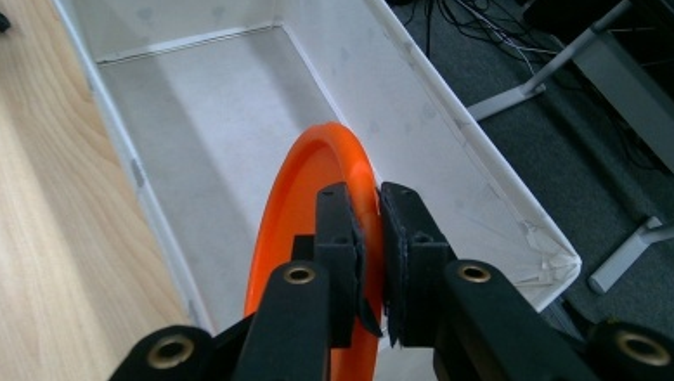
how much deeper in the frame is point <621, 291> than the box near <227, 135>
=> 99.2 centimeters
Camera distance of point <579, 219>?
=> 154.4 centimeters
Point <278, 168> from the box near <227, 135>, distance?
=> 7.5 centimeters
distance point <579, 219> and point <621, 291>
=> 30.7 centimeters
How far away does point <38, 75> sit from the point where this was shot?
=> 43.7 centimeters
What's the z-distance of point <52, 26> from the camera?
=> 46.6 centimeters
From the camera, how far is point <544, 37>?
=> 193.2 centimeters
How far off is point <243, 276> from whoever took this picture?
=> 41.3 centimeters
